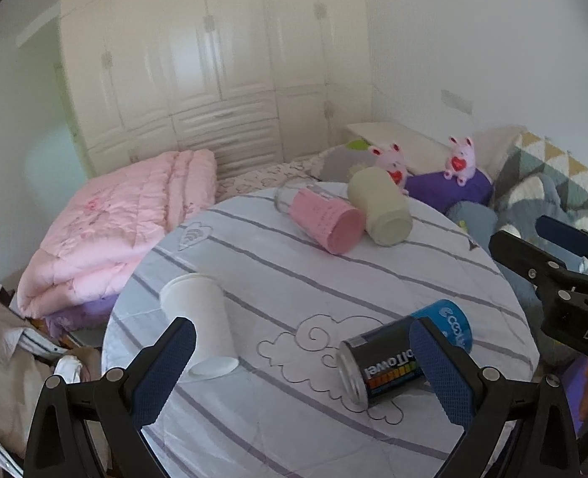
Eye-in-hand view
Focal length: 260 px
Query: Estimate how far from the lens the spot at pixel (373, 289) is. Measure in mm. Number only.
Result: 288
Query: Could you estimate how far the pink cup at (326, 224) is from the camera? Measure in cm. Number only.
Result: 31.4
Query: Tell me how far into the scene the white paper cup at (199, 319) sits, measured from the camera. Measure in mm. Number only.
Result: 220
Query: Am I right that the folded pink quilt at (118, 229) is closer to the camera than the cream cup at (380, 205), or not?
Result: no
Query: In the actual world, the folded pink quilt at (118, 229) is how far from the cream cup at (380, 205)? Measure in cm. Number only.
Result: 86.8
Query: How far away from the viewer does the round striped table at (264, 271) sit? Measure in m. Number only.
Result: 0.330
